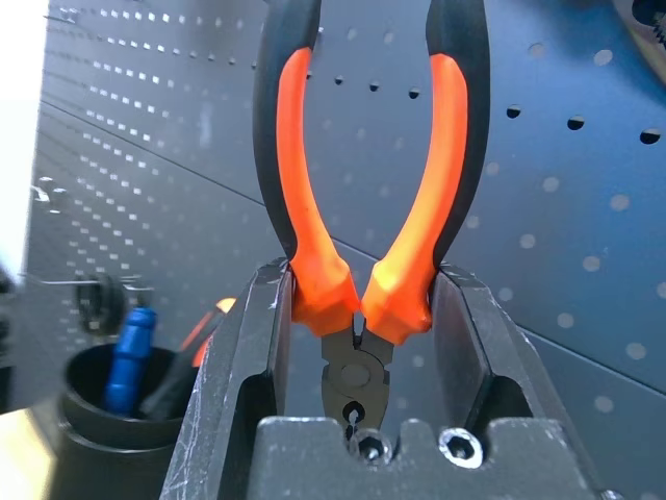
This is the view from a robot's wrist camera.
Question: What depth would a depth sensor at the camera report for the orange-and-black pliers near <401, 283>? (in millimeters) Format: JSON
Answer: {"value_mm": 100}

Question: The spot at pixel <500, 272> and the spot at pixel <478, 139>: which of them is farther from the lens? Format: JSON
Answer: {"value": "spot at pixel <500, 272>"}

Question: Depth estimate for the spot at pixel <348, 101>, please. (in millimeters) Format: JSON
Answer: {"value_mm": 233}

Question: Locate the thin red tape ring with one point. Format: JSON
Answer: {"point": null}

